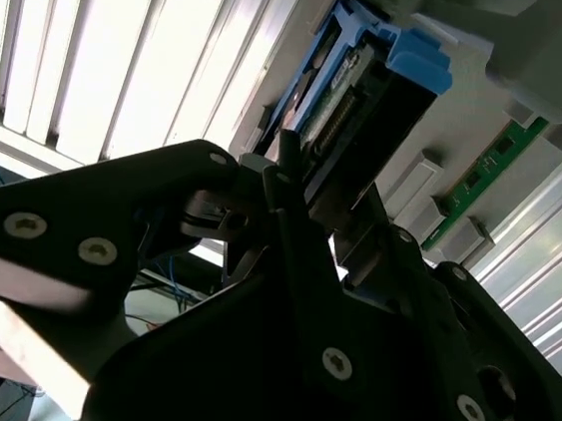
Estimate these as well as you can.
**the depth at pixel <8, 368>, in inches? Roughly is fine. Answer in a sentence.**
Seen from the camera, pixel <8, 368> lies at a depth of 3 in.

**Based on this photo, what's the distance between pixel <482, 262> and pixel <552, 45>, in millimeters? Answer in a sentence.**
The Euclidean distance from pixel <482, 262> to pixel <552, 45> measures 253 mm.

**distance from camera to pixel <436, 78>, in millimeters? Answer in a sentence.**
Pixel <436, 78> has a depth from the camera of 112 mm.

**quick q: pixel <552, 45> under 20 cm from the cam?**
yep

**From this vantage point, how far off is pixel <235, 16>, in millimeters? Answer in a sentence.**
From where the picture was taken, pixel <235, 16> is about 241 mm away.

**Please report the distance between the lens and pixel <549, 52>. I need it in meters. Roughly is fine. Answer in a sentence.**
The camera is separated from pixel <549, 52> by 0.11 m.

